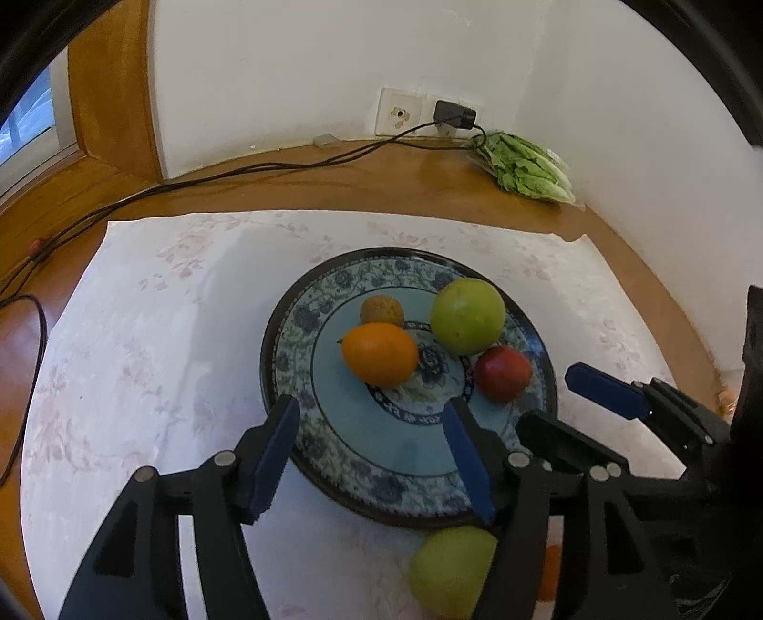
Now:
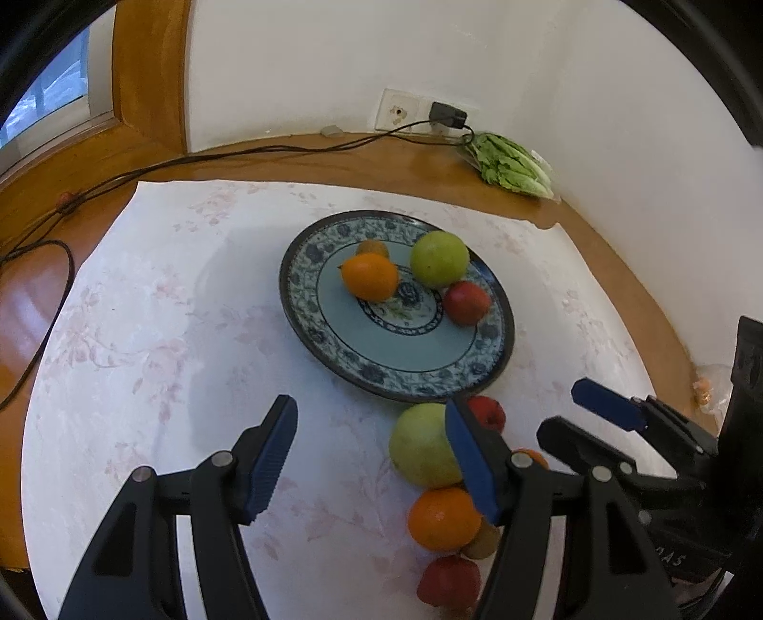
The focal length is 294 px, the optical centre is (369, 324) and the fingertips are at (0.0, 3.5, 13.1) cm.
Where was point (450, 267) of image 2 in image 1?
[483, 330]
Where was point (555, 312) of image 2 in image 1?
[592, 350]
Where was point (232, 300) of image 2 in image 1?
[208, 389]
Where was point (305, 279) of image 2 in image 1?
[296, 360]
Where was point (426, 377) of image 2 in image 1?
[454, 480]
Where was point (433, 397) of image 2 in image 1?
[463, 514]
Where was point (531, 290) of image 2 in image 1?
[565, 325]
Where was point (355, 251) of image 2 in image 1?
[359, 313]
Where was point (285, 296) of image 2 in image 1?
[270, 393]
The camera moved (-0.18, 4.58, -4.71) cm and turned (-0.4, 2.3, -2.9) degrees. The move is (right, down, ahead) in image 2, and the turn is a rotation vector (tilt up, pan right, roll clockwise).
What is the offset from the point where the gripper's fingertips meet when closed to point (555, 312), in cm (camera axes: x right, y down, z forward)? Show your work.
In image 1: (592, 350)
Lens distortion: too large to triangulate
Depth ≈ 26.0 cm
Right of the camera ≈ 19.2 cm
Down from the camera ≈ -1.3 cm
From the fingertips = (right, down, depth) − fingertips = (19.2, -1.3, 26.0) − (0.0, 3.5, 13.1) = (19.2, -4.8, 12.9) cm
Is that point where the fingertips would close? no
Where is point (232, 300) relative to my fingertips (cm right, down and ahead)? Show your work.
In image 1: (208, 389)
Lens distortion: too large to triangulate
Depth ≈ 18.2 cm
Right of the camera ≈ -9.2 cm
Down from the camera ≈ -1.6 cm
From the fingertips = (right, down, depth) − fingertips = (-9.2, -1.6, 18.2) − (0.0, 3.5, 13.1) = (-9.2, -5.1, 5.1) cm
Is that point where the fingertips would close? no
